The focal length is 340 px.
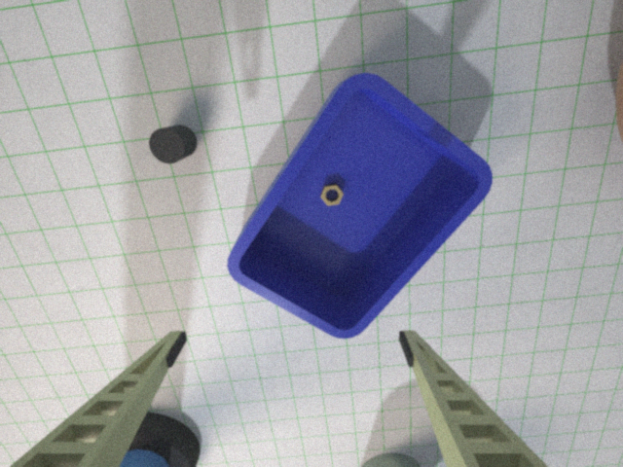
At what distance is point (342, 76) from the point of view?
0.199m

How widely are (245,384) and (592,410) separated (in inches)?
12.33

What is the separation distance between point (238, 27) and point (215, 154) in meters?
0.073

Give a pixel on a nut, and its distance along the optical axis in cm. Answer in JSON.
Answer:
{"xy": [336, 198], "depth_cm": 22.1}

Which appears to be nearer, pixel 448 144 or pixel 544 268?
pixel 448 144

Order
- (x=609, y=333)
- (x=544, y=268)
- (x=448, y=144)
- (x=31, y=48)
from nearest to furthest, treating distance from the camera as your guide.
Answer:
(x=448, y=144)
(x=31, y=48)
(x=544, y=268)
(x=609, y=333)

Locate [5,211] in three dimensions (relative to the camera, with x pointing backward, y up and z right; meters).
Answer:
(-0.230, 0.015, -0.210)

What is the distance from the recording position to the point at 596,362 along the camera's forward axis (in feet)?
0.928

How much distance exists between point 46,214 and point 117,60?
4.61 inches

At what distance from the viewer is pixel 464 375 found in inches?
11.32

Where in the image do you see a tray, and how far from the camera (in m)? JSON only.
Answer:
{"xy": [372, 215], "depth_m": 0.229}

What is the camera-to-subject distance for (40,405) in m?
0.298

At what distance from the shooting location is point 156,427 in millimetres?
291

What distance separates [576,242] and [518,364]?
0.372 ft

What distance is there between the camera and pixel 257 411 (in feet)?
0.992

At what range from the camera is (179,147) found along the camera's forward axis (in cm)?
19.1

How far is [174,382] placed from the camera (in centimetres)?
28.9

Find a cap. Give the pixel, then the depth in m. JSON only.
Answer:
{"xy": [172, 143], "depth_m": 0.190}

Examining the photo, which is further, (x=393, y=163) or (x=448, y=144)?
(x=393, y=163)

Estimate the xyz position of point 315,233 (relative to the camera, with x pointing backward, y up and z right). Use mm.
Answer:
(-234, 0, 3)
